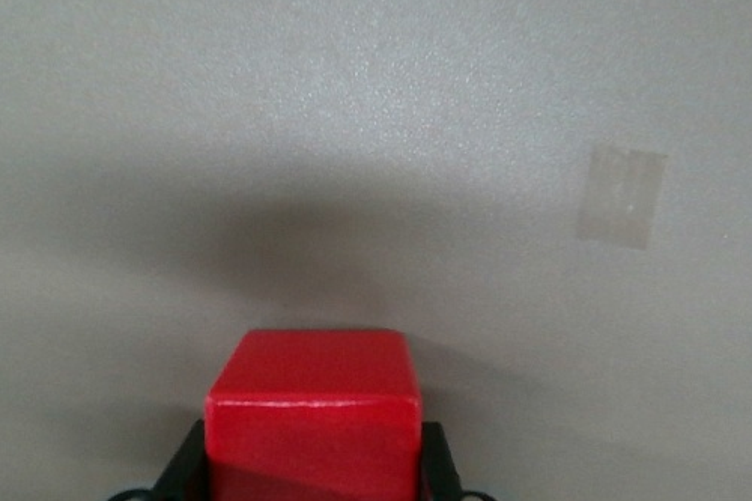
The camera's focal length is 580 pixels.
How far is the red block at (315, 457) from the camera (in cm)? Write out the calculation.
Physical size ≈ 4.9 cm
Edges: (209, 457), (417, 457)
Size in the image = 417 − 209 = 208 px
Distance = focal length × physical size ÷ size in the image = 580 × 4.9 ÷ 208 = 13.7 cm
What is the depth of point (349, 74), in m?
0.169
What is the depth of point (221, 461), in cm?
13.8
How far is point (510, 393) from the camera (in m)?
0.183
